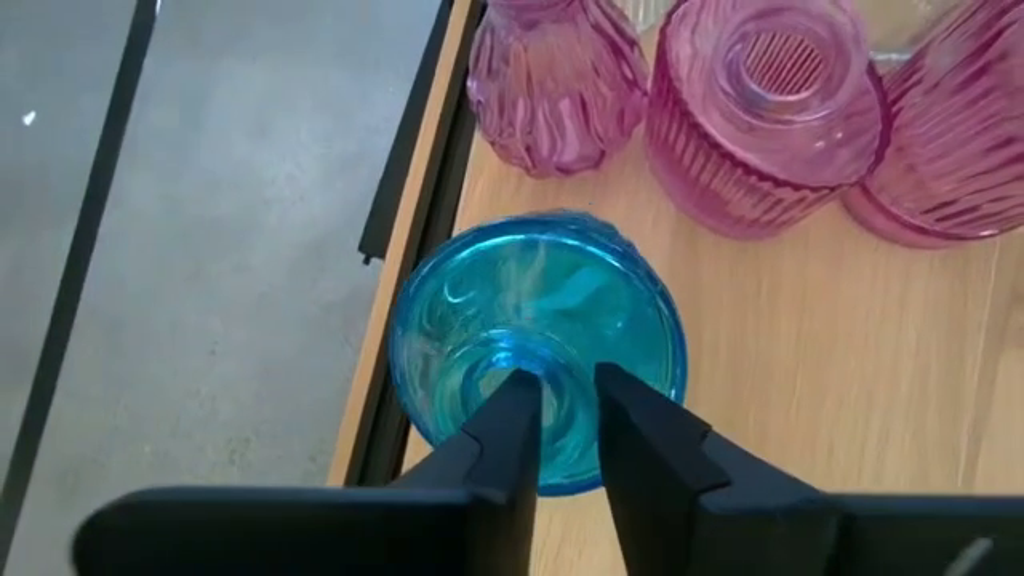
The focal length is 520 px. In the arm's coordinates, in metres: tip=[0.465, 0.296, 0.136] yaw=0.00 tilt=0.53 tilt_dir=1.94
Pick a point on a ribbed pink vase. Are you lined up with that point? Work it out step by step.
Ribbed pink vase: at (556, 90)
Going straight down, the gripper lands at: (564, 383)
Offset right in the image ≈ -0.004 m
Offset up in the image ≈ 0.083 m
Image right, in the arm's axes = (cos(yaw), sin(yaw)) = (cos(0.00), sin(0.00)) = (1.000, 0.000)
Image up, in the arm's axes = (-sin(yaw), cos(yaw)) = (0.000, 1.000)
Move = offset right · image right + offset up · image up = -0.004 · (1.000, 0.000) + 0.083 · (0.000, 1.000) = (-0.004, 0.083) m
Goal = tip + move = (0.465, 0.296) + (-0.004, 0.083) = (0.461, 0.379) m
Distance to move = √((-0.004)² + 0.083²) = 0.083 m
Lined up (within 0.02 m)? 0.083 ≥ 0.02, so no
